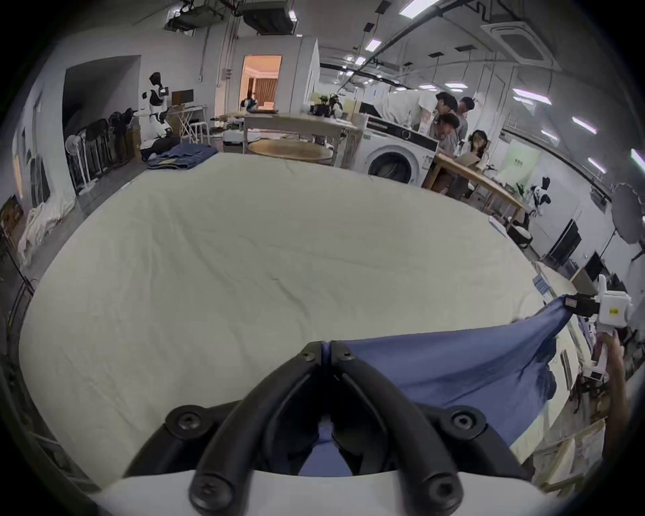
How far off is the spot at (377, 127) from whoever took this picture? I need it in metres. 1.041 metres
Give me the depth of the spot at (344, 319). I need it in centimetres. 27.1 centimetres
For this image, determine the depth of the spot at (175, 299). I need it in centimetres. 22.8 centimetres
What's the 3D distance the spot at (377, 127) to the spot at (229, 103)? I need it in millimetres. 5632 millimetres
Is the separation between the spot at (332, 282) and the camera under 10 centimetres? nope
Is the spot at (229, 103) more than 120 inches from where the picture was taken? yep
